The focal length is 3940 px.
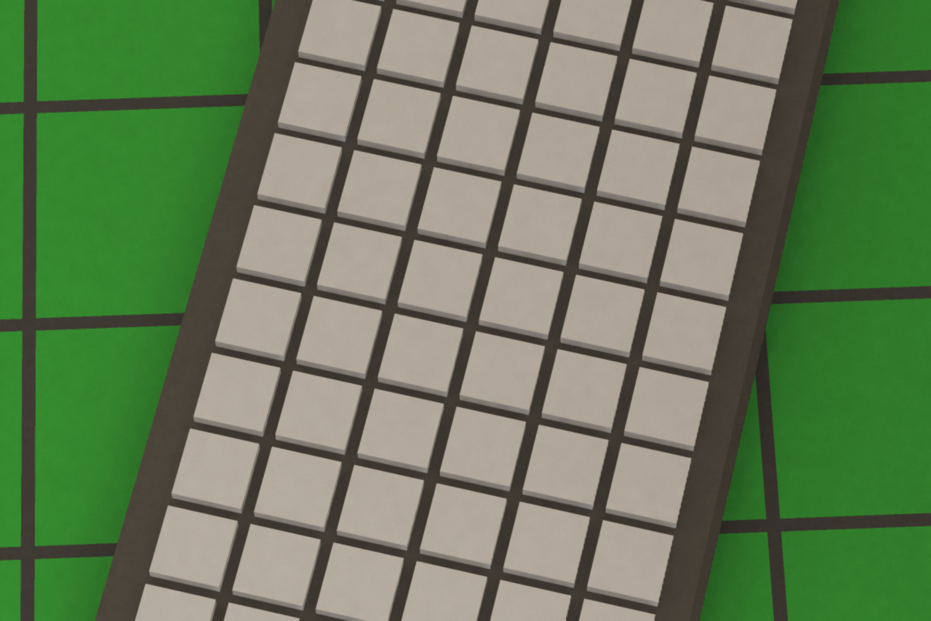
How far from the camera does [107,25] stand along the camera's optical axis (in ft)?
3.101

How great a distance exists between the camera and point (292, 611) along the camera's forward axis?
0.871m

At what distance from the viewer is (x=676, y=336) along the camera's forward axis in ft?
2.933

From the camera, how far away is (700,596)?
0.873 metres

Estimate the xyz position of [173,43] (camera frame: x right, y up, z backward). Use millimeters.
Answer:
(-70, 64, -943)

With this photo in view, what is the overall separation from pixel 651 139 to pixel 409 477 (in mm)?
101

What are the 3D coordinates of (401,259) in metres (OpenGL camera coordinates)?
(-0.015, 0.012, -0.905)

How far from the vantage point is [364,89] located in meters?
0.923

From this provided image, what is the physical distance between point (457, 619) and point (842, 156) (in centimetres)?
15.3

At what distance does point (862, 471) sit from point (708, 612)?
0.163 ft

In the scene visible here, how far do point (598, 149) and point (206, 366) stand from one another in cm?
10.5

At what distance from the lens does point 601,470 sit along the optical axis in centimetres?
88.4

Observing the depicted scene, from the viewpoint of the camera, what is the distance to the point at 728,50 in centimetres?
92.3

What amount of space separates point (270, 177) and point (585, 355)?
0.085 meters

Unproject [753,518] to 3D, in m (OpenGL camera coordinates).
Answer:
(0.065, -0.047, -0.894)

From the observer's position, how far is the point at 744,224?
2.975ft

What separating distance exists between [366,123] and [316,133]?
0.039 feet

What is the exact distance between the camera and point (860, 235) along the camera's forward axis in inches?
36.33
